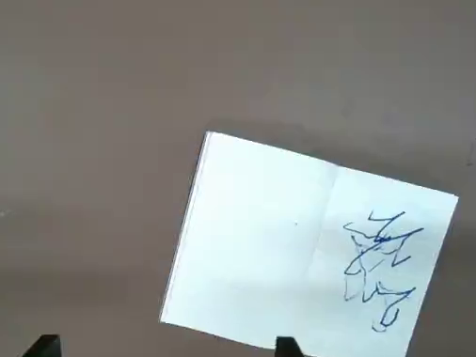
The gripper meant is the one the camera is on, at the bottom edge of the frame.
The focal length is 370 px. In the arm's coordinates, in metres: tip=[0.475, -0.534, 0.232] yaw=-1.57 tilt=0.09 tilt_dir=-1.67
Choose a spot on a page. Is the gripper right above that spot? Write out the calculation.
Page: pixel (260, 196)
Going straight down, the gripper lands at: (166, 241)
Offset right in the picture ≈ 0.097 m
Offset up in the picture ≈ 0.046 m
Picture right, in the arm's axes = (cos(yaw), sin(yaw)) = (cos(-1.57), sin(-1.57)) = (0.001, -1.000)
Picture up, in the arm's axes = (-sin(yaw), cos(yaw)) = (1.000, 0.001)
Move = offset right × picture right + offset up × picture up = 0.097 × (0.001, -1.000) + 0.046 × (1.000, 0.001) = (0.046, -0.097) m
Goal = tip + move = (0.475, -0.534) + (0.046, -0.097) = (0.521, -0.631) m
Distance to move = √(0.046² + (-0.097)²) = 0.107 m
Lined up (within 0.02 m)? 0.107 ≥ 0.02, so no
